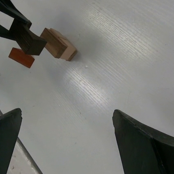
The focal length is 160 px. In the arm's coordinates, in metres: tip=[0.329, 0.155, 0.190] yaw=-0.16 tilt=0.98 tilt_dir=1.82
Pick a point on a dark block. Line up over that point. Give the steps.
Dark block: pixel (31, 41)
Spot straight below the gripper: (119, 101)
Offset right in the picture: about -0.094 m
Offset up in the picture: about 0.094 m
Picture right, in the arm's axes = (cos(yaw), sin(yaw)) = (cos(-0.16), sin(-0.16)) = (0.987, -0.159)
Picture up, in the arm's axes = (-sin(yaw), cos(yaw)) = (0.159, 0.987)
Move = offset right * picture right + offset up * picture up = -0.094 * (0.987, -0.159) + 0.094 * (0.159, 0.987) = (-0.078, 0.108) m
Goal = tip + move = (0.329, 0.155) + (-0.078, 0.108) = (0.251, 0.263) m
Length of the move = sqrt((-0.078)^2 + 0.108^2) = 0.133 m
Lined up before moving (within 0.02 m)? 0.133 >= 0.02, so no
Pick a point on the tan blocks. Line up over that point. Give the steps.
Tan blocks: pixel (59, 44)
Spot straight below the gripper: (119, 101)
Offset right in the picture: about -0.094 m
Offset up in the picture: about 0.106 m
Picture right, in the arm's axes = (cos(yaw), sin(yaw)) = (cos(-0.16), sin(-0.16)) = (0.987, -0.159)
Picture up, in the arm's axes = (-sin(yaw), cos(yaw)) = (0.159, 0.987)
Move = offset right * picture right + offset up * picture up = -0.094 * (0.987, -0.159) + 0.106 * (0.159, 0.987) = (-0.076, 0.120) m
Goal = tip + move = (0.329, 0.155) + (-0.076, 0.120) = (0.253, 0.275) m
Length of the move = sqrt((-0.076)^2 + 0.120^2) = 0.142 m
Lined up before moving (within 0.02 m)? 0.142 >= 0.02, so no
